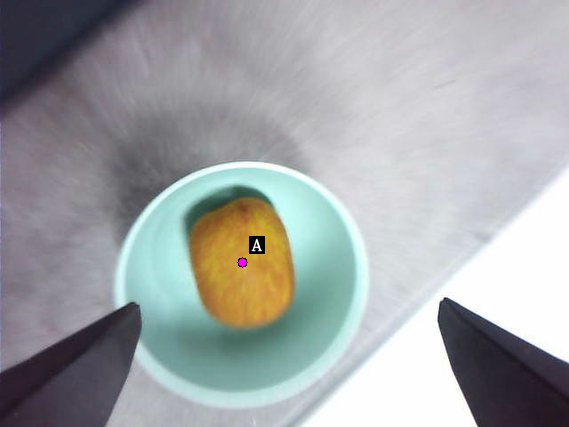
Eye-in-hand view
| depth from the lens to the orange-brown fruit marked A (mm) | 204 |
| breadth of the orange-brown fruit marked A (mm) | 52 |
